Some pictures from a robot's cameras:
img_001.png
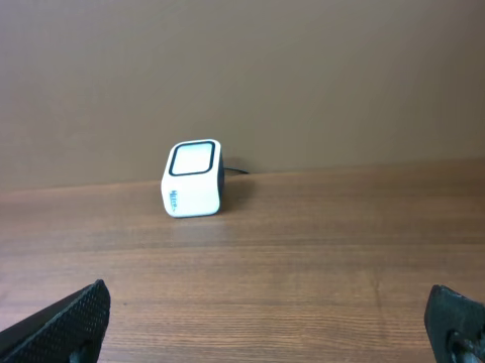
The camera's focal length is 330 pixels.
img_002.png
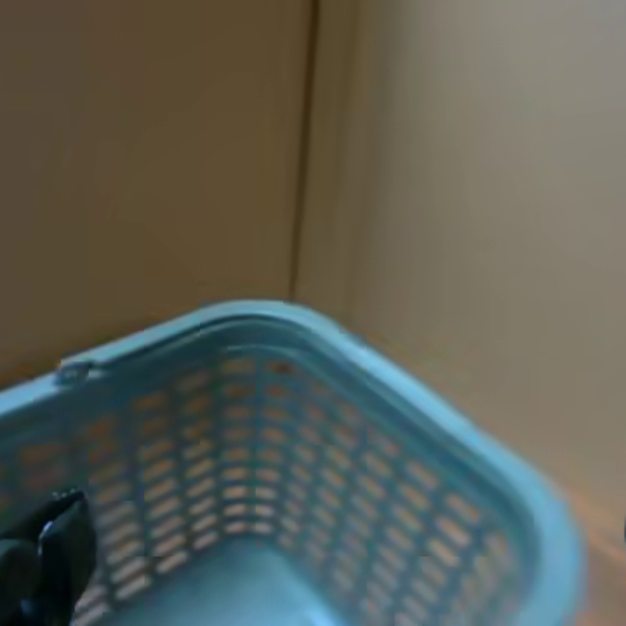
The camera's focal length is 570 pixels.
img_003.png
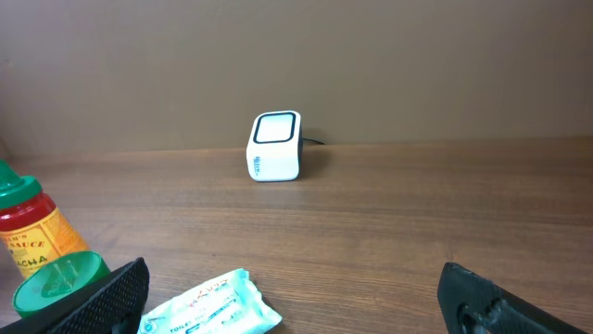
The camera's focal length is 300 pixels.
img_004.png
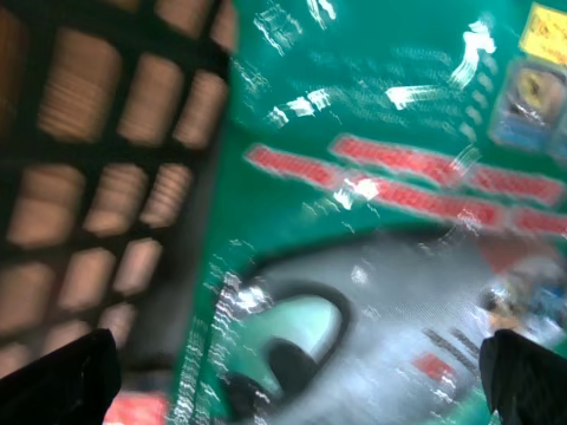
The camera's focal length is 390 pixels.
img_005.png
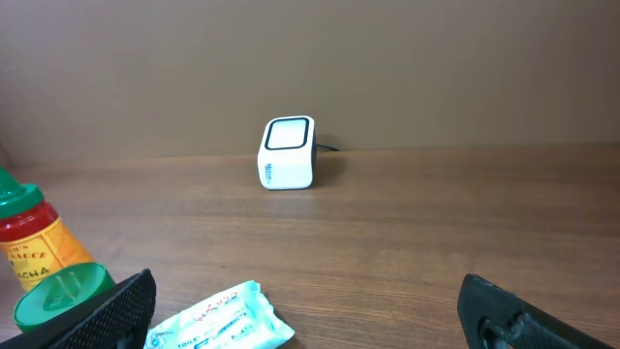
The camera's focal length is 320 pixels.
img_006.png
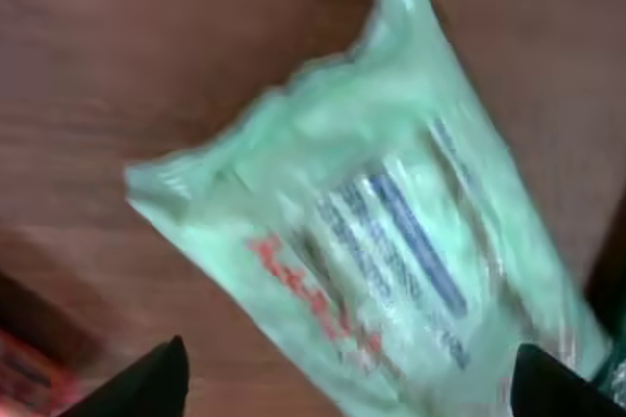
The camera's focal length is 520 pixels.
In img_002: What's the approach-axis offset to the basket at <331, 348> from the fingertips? Roughly 288 millimeters.
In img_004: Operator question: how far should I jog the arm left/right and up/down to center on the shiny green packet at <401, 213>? That's 27 millimeters right and 25 millimeters up.
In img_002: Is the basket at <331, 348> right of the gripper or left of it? From what I can see, left.
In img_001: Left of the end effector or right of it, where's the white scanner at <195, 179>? Pretty sure it's left.
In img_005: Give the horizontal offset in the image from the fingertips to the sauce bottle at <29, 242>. Roughly 244 millimeters left.
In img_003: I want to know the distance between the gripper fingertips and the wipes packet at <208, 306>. About 215 millimeters.
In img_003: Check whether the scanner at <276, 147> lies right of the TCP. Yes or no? No.
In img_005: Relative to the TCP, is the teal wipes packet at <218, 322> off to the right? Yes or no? No.
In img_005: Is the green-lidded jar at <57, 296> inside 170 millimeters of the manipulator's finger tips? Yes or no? No.
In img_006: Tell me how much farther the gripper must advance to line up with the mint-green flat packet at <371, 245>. Around 30 millimeters to go.
